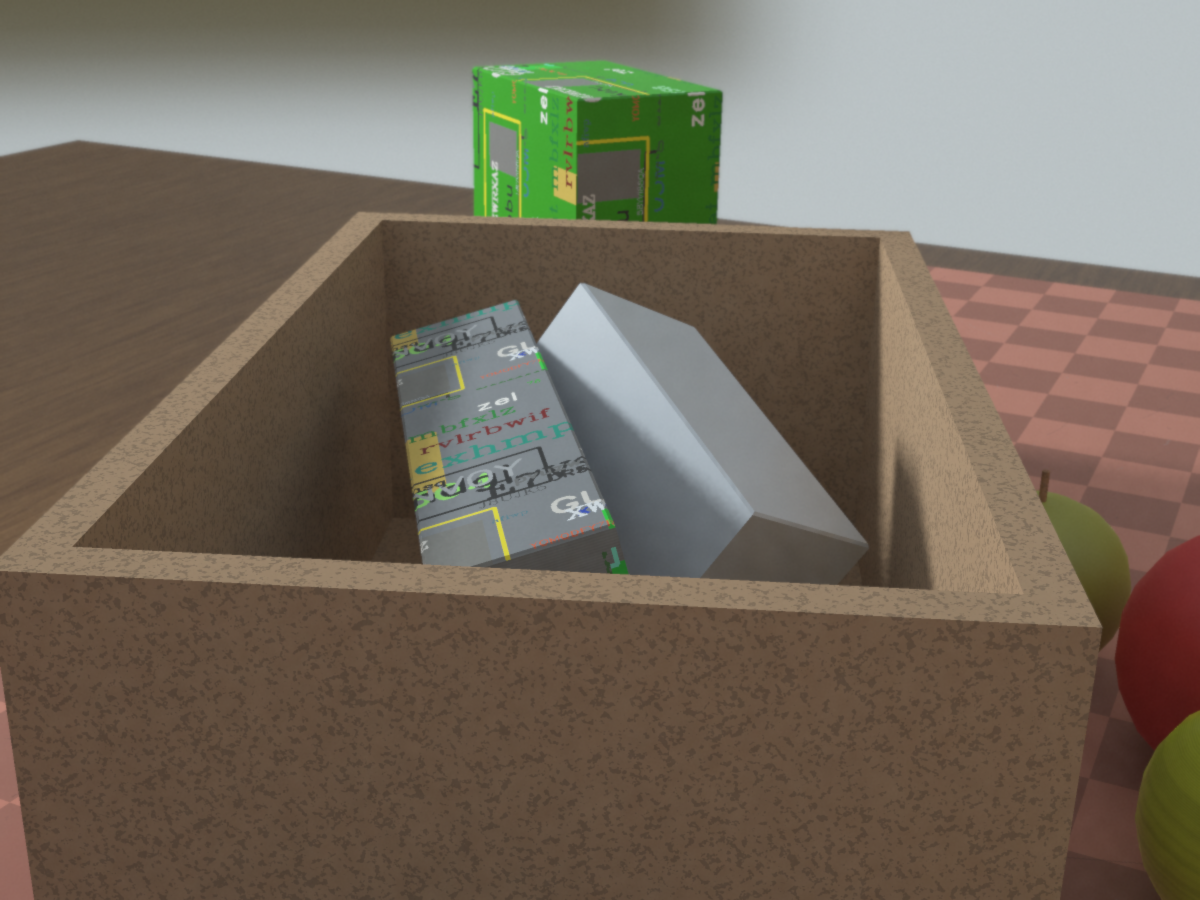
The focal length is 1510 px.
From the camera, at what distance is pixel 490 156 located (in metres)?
0.646

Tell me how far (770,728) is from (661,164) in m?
0.357

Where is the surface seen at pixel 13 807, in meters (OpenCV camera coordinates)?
(-0.159, 0.097, 0.411)

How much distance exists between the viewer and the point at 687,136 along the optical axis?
59.5 cm

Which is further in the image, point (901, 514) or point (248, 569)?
point (901, 514)

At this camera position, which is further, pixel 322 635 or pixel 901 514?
pixel 901 514

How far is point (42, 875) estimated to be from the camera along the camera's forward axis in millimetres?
301

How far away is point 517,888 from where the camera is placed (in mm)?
293

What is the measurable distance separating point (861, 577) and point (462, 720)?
0.289 meters

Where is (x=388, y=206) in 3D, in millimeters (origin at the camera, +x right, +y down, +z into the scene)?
(-733, -844, 5246)

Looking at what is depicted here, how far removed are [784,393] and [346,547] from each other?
0.168m

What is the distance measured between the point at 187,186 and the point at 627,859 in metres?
5.519

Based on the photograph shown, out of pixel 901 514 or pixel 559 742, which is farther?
pixel 901 514

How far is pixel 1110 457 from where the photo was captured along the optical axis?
26.27 inches

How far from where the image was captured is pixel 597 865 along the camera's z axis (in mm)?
289

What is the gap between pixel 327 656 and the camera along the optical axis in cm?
27.7

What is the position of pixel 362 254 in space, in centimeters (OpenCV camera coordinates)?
(-8.1, -6.6, 51.5)

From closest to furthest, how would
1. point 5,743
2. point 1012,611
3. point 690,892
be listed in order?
1. point 1012,611
2. point 690,892
3. point 5,743

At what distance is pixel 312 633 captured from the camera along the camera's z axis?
276mm

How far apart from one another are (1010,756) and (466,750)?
100 millimetres

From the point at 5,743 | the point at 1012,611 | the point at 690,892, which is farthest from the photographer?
the point at 5,743

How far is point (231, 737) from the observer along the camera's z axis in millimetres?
285

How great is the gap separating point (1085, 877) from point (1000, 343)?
47.2 centimetres
